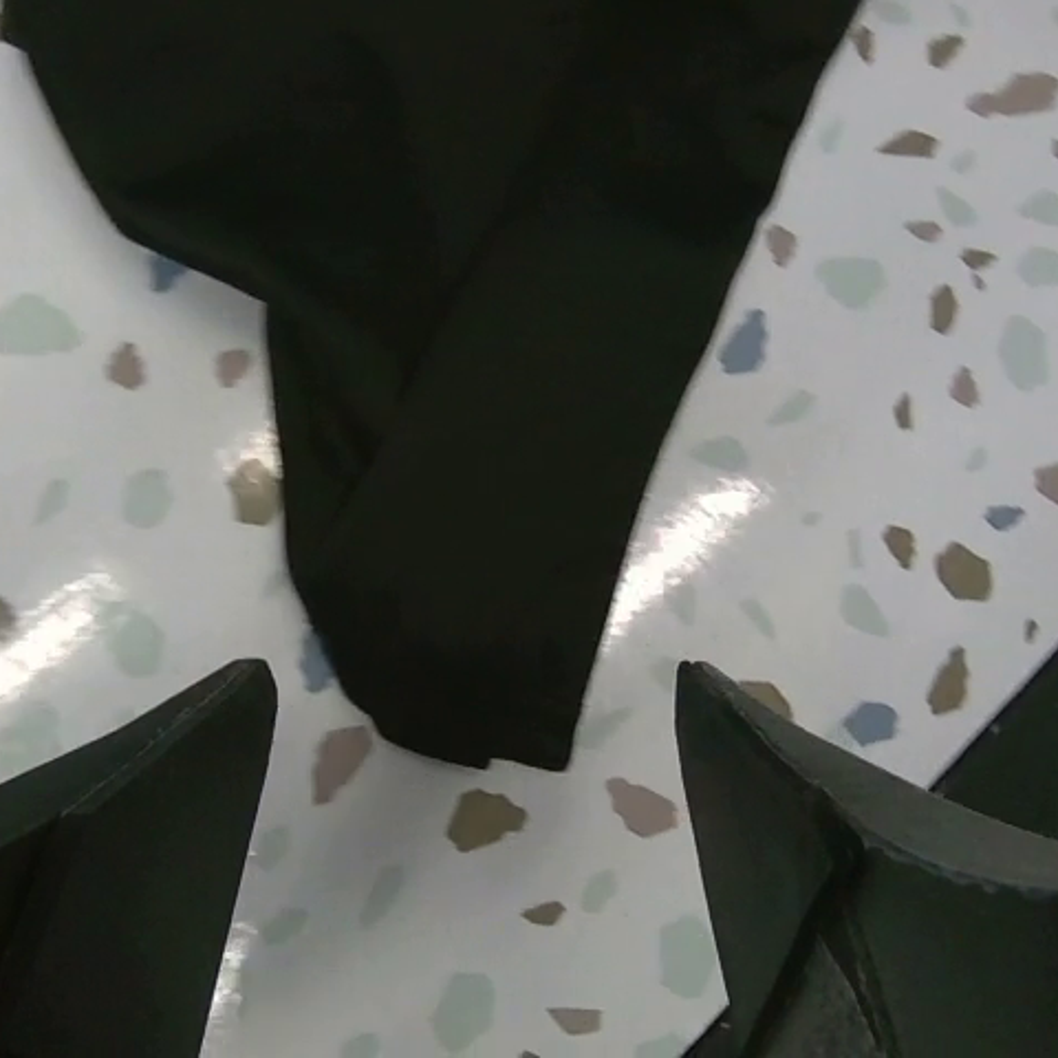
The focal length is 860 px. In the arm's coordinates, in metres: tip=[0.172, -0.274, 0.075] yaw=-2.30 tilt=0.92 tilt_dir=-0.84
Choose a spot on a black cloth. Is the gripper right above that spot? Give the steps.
Black cloth: at (488, 208)
Spot straight below the gripper: (444, 653)
Gap right in the picture ≈ 0.010 m
Gap up in the picture ≈ 0.112 m
Picture right, in the arm's axes = (cos(yaw), sin(yaw)) = (cos(-2.30), sin(-2.30)) = (-0.666, -0.746)
Picture up, in the arm's axes = (-sin(yaw), cos(yaw)) = (0.746, -0.666)
Move = gap right × picture right + gap up × picture up = 0.010 × (-0.666, -0.746) + 0.112 × (0.746, -0.666) = (0.077, -0.082) m
Target = tip + move = (0.172, -0.274) + (0.077, -0.082) = (0.249, -0.356) m
Distance to move = √(0.077² + (-0.082)²) = 0.112 m
Lined up (within 0.02 m)? 0.112 ≥ 0.02, so no
